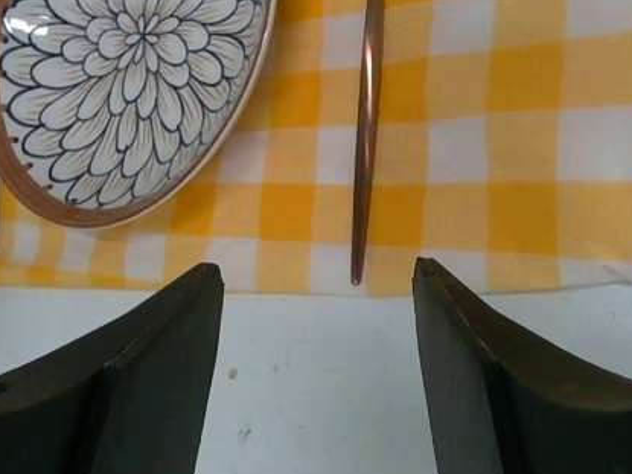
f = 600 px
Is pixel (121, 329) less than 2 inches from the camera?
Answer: no
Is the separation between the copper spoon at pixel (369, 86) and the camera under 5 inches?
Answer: no
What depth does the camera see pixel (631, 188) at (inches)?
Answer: 7.3 inches
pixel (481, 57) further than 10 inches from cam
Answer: no
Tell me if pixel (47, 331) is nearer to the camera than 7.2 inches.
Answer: no
